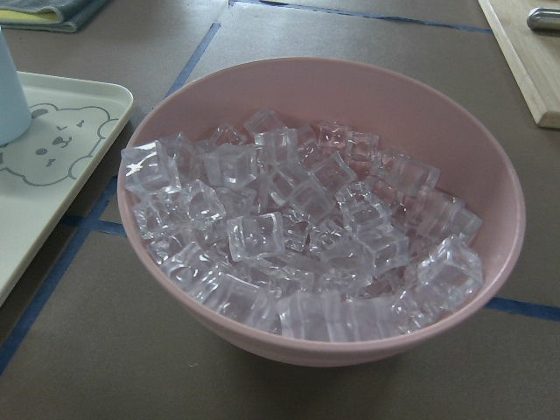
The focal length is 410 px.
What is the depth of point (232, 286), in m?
0.174
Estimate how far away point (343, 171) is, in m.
0.272
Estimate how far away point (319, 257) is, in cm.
23.9
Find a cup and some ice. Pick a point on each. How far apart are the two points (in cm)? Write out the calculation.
Cup: pixel (14, 109), depth ≈ 33.5 cm
Ice: pixel (255, 235), depth ≈ 21.4 cm
Difference in the image plane ≈ 22.9 cm
Depth difference = 33.5 - 21.4 = 12.1 cm
Distance = √(difference in the image plane² + depth difference²) = √(22.9² + 12.1²) = 25.9 cm
